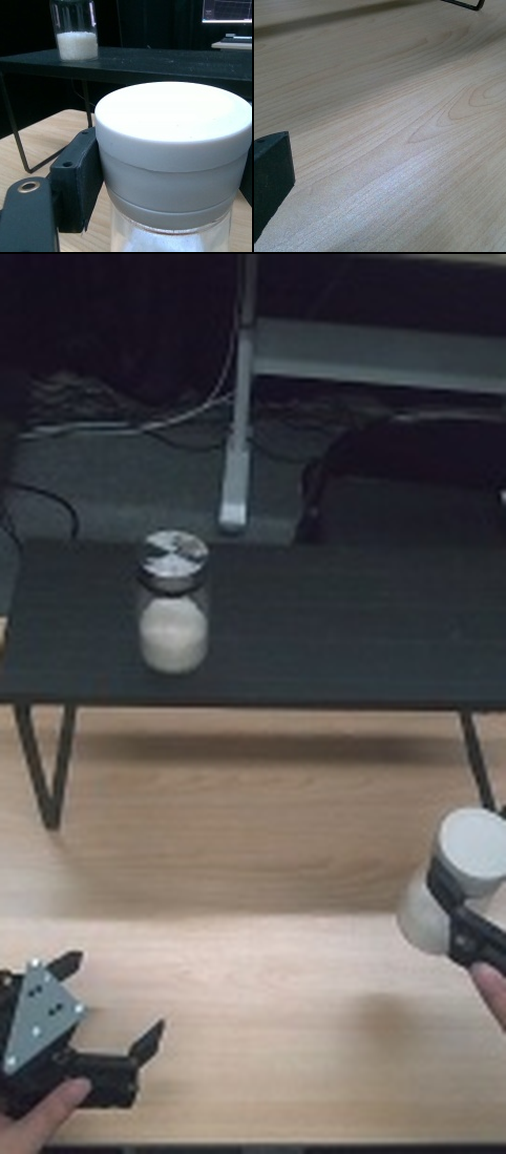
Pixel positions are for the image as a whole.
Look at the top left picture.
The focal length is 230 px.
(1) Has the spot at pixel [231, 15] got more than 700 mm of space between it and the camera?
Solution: yes
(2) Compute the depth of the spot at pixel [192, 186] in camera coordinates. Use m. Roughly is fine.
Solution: It's roughly 0.06 m from the lens.
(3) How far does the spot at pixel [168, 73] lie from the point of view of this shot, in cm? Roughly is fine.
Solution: Maybe 23 cm.
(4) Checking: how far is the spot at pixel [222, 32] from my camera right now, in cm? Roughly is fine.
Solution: About 185 cm from the camera.
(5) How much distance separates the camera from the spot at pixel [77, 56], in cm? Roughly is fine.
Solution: I'd say 32 cm.
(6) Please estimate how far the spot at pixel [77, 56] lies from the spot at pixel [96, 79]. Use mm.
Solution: It comes to 66 mm.
